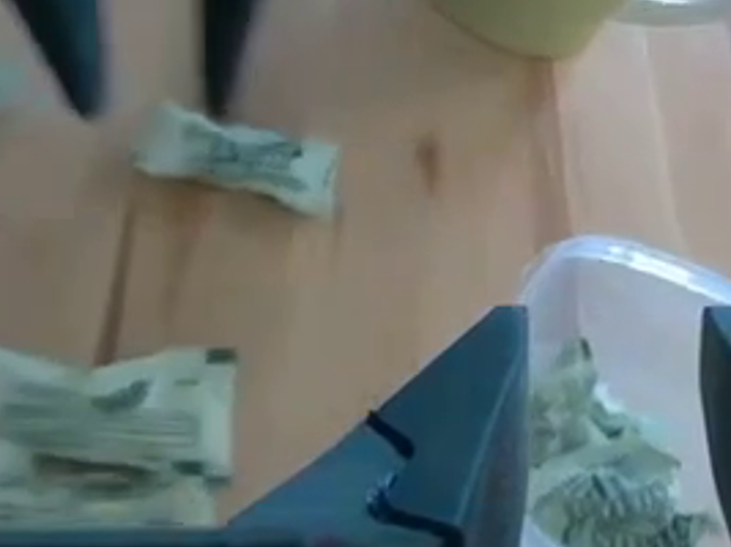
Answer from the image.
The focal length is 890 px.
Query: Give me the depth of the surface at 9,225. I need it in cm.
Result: Approx. 24.2 cm
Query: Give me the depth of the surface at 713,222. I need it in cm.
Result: Approx. 30.2 cm
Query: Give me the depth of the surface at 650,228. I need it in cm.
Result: Approx. 29.3 cm
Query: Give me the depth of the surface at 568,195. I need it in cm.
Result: Approx. 29.1 cm
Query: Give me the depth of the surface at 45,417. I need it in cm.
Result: Approx. 21.0 cm
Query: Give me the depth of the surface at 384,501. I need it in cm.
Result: Approx. 6.4 cm
